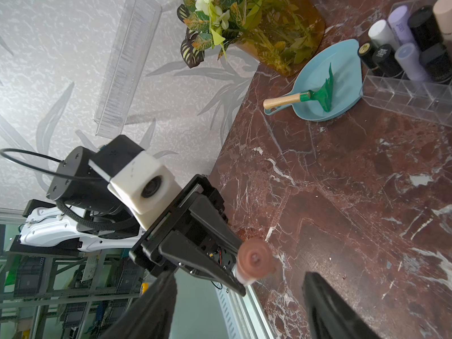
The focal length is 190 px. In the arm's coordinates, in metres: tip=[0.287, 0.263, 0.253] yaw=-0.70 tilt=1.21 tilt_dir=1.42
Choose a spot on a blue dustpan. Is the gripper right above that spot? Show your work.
Blue dustpan: pixel (339, 54)
Where the gripper would land: (250, 279)
Offset right in the image: about 0.008 m
Offset up in the image: about 0.362 m
Image right, in the arm's axes = (cos(yaw), sin(yaw)) = (cos(-0.70), sin(-0.70)) = (0.765, -0.644)
Image up, in the arm's axes = (-sin(yaw), cos(yaw)) = (0.644, 0.765)
Move = offset right * image right + offset up * image up = 0.008 * (0.765, -0.644) + 0.362 * (0.644, 0.765) = (0.239, 0.272) m
Target = tip + move = (0.287, 0.263) + (0.239, 0.272) = (0.526, 0.535) m
Distance to move = sqrt(0.239^2 + 0.272^2) = 0.362 m
Lined up (within 0.02 m)? 0.362 >= 0.02, so no
